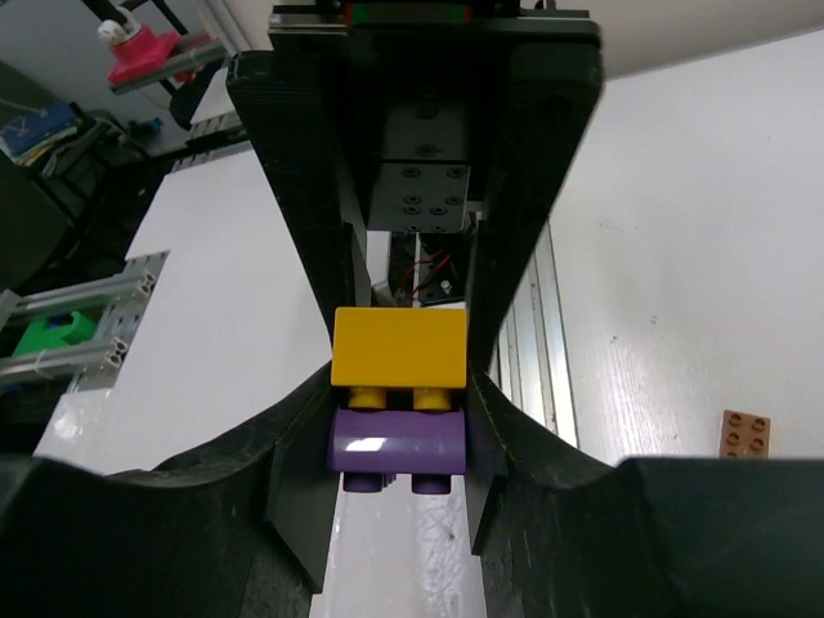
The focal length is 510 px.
For this photo, is the yellow brick located at column 388, row 348 or the thin reddish-brown studded plate located at column 744, row 431 closer to the camera? Tell me briefly.
=> The yellow brick.
What does the yellow brick located at column 388, row 348 measure across? Give it in mm. Answer in a sentence.
=> I'd say 19 mm.
Tell me the actual length of the yellow brick located at column 388, row 348. Give it in mm. Tell me briefly.
=> Around 31 mm, longest side.
